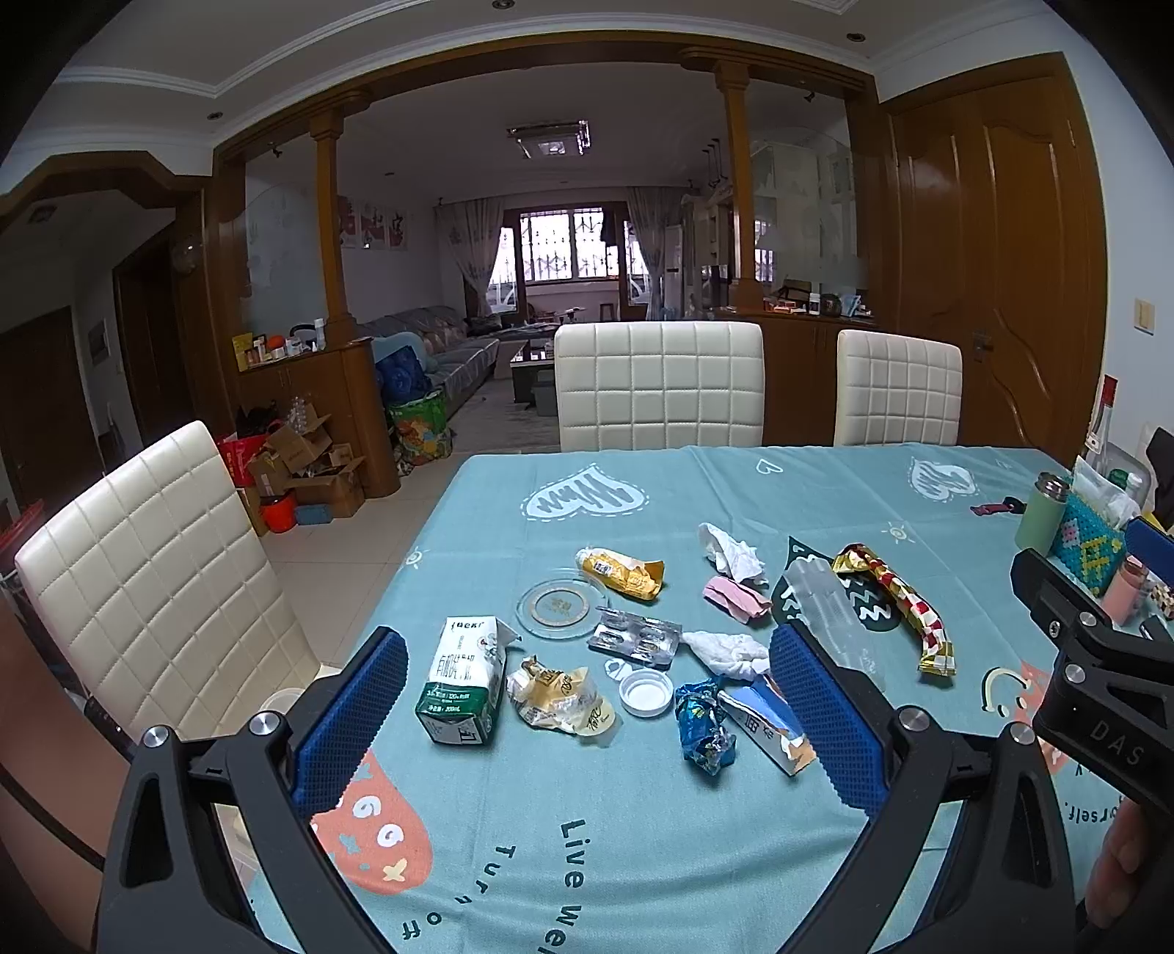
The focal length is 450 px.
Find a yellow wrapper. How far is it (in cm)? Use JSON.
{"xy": [633, 577], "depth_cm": 42.3}
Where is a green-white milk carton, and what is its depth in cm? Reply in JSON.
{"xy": [462, 690], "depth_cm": 28.6}
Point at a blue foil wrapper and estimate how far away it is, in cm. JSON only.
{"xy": [706, 743], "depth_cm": 23.9}
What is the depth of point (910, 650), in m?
0.32
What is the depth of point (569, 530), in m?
0.53
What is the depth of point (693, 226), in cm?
425.0
